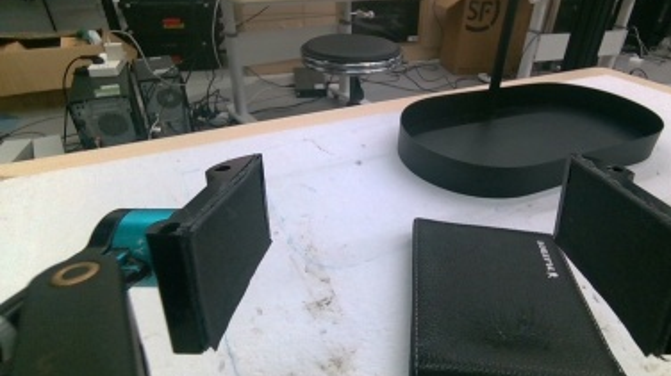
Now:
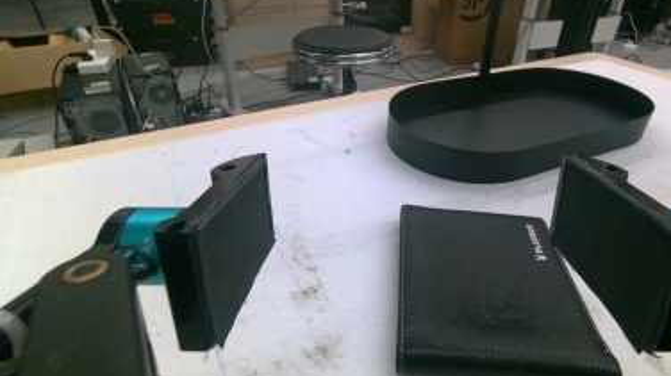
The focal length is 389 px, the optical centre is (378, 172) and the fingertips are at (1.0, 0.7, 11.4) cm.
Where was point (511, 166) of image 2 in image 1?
[521, 181]
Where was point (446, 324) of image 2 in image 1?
[460, 340]
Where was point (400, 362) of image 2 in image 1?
out of view
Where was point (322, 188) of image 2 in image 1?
[334, 198]
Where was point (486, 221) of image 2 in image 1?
[497, 237]
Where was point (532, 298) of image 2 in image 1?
[545, 315]
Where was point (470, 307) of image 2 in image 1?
[483, 323]
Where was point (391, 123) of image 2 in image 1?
[402, 135]
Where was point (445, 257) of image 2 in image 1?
[457, 272]
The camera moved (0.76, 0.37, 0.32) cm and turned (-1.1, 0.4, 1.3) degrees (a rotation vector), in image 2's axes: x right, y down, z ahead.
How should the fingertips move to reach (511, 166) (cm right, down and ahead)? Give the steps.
In image 1: (521, 181)
Lens distortion: small
Corrected for the turn = (521, 181) rotated by (1.1, -0.4, -1.3) degrees = (518, 170)
Disparity in x = 518 - 511 = 7 px, too small to triangulate
Estimated depth ≈ 31.1 cm
Right of the camera = (x - centre x) × depth / focal length = (511 - 378) × 31.1 / 389 = 10.6 cm
Down from the camera = (y - centre y) × depth / focal length = (166 - 172) × 31.1 / 389 = -0.5 cm
Offset = (right, down, depth) - fingertips = (10.6, -0.5, 31.1) - (1.0, 0.7, 11.4) = (9.6, -1.2, 19.7) cm
Between the fingers? no
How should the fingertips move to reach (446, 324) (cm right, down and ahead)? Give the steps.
In image 1: (460, 340)
Lens distortion: small
Corrected for the turn = (460, 340) rotated by (1.1, -0.4, -1.3) degrees = (460, 329)
Disparity in x = 460 - 446 = 14 px
Pixels from centre = 460 - 378 = 82 px
Depth = (focal length × move right - pixels from centre × move ahead) / disparity = (389 × 0.76 - 82 × 0.32) / 14 = (295.64 - 26.24) / 14 = 269.4 / 14 = 19.2 cm
Right of the camera = (x - centre x) × depth / focal length = (446 - 378) × 19.2 / 389 = 3.4 cm
Down from the camera = (y - centre y) × depth / focal length = (324 - 172) × 19.2 / 389 = 7.5 cm
Offset = (right, down, depth) - fingertips = (3.4, 7.5, 19.2) - (1.0, 0.7, 11.4) = (2.4, 6.8, 7.8) cm
Between the fingers? no
